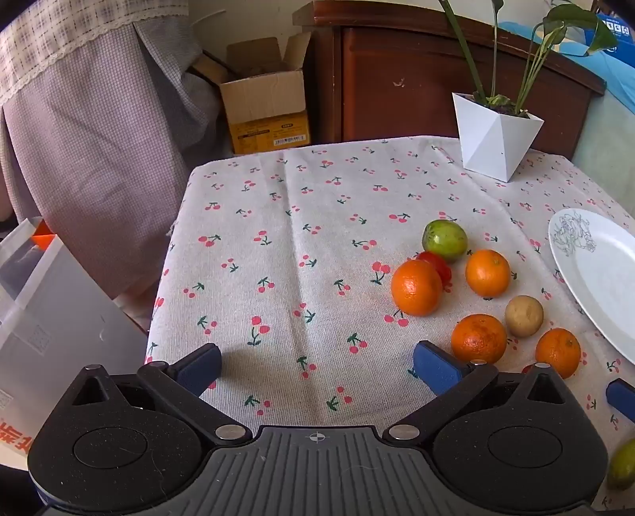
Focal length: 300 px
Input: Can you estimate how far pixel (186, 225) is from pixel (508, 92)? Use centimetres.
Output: approx 42.6 centimetres
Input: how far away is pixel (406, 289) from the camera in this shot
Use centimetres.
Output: It's roughly 15.5 centimetres from the lens.
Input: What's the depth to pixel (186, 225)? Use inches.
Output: It's roughly 9.0 inches from the lens.
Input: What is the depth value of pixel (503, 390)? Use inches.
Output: Pixel (503, 390) sits about 3.1 inches away.
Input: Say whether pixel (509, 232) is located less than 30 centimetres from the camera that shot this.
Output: yes
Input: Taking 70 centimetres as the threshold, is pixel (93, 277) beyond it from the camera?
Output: no
